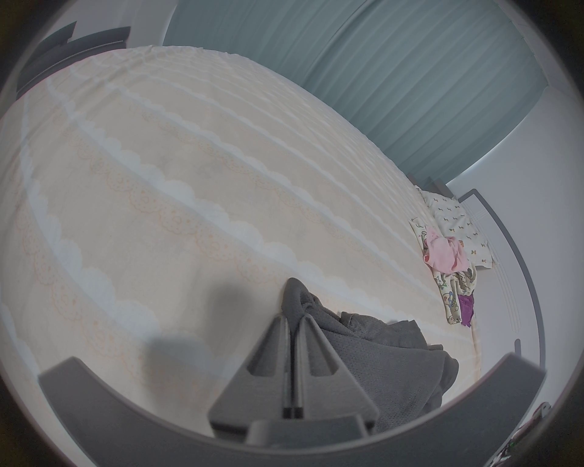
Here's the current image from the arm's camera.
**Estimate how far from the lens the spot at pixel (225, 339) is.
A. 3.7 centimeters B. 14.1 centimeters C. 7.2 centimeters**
C. 7.2 centimeters

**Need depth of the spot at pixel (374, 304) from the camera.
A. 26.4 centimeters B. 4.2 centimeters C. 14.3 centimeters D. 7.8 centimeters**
C. 14.3 centimeters

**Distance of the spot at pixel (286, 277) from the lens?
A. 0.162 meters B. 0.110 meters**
B. 0.110 meters

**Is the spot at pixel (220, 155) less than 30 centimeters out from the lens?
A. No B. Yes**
B. Yes

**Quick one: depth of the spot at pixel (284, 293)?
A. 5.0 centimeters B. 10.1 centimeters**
B. 10.1 centimeters

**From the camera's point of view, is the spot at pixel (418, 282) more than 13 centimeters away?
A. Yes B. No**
A. Yes

